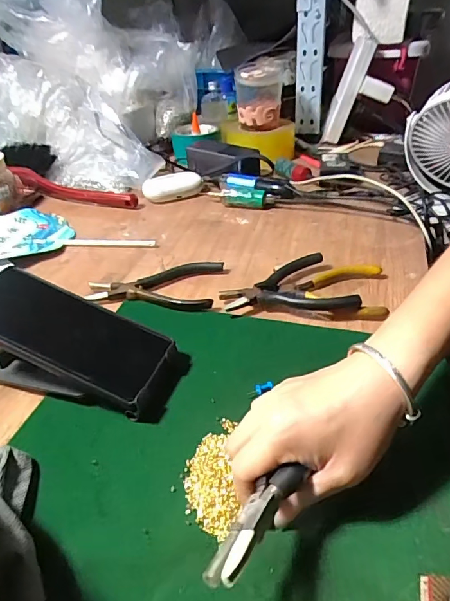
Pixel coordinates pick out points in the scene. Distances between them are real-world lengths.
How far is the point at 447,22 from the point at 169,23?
1.914 ft

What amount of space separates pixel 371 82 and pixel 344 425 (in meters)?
0.748

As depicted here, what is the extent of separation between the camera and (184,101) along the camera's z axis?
865 mm

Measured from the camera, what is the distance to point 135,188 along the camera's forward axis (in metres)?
0.674

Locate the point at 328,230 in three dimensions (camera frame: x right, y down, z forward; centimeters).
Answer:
(13.4, -9.0, 55.7)

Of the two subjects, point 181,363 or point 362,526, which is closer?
point 362,526

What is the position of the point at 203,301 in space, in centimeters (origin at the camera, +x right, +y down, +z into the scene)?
(-2.1, 0.1, 43.0)

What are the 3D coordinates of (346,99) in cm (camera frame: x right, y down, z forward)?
(22.5, -37.1, 79.9)

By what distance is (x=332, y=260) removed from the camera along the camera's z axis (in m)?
0.497

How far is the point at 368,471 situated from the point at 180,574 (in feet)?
0.393

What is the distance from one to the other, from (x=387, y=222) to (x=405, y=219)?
2.1 cm

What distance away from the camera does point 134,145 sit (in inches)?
26.21

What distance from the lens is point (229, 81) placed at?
82.6 cm

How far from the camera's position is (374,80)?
0.787 metres

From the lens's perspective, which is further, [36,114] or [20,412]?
[36,114]

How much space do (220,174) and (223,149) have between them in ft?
0.167

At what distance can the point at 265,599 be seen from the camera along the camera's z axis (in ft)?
0.754

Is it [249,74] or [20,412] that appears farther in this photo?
[249,74]

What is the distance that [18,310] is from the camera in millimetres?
348

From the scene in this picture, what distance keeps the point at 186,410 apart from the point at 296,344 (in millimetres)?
116

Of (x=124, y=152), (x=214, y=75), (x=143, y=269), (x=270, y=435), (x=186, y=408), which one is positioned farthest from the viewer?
(x=214, y=75)

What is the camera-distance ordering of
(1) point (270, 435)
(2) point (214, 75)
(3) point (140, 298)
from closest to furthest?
(1) point (270, 435), (3) point (140, 298), (2) point (214, 75)

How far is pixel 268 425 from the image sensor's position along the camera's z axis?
24.7 cm
